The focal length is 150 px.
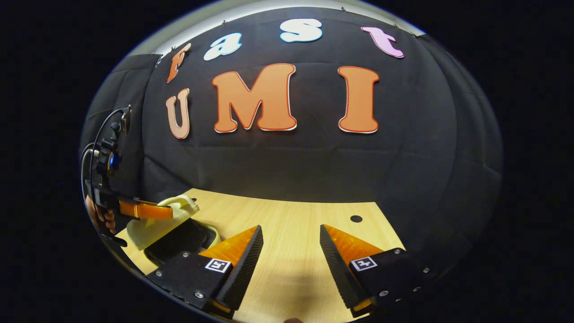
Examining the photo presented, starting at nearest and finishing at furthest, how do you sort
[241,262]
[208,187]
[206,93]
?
1. [241,262]
2. [206,93]
3. [208,187]

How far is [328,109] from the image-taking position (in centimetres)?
46.0

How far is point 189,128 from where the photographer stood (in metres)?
0.581

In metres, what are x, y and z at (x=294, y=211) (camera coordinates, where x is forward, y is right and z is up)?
(0.583, 0.025, -0.225)

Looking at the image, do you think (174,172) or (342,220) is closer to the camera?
(342,220)

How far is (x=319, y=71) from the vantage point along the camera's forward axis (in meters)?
0.406

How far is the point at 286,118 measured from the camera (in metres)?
0.498

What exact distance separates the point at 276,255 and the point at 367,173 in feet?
1.590

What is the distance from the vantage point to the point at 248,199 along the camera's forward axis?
679 mm

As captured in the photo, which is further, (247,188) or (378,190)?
(247,188)

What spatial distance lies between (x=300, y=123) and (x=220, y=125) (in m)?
0.343

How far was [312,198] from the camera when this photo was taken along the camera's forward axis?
629 mm

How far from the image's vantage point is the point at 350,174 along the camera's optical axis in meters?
0.545

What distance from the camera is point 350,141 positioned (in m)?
0.490

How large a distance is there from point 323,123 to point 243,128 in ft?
1.028

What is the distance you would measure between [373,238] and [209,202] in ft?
2.481

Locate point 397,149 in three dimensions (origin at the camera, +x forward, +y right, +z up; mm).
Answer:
(456, 440, 75)
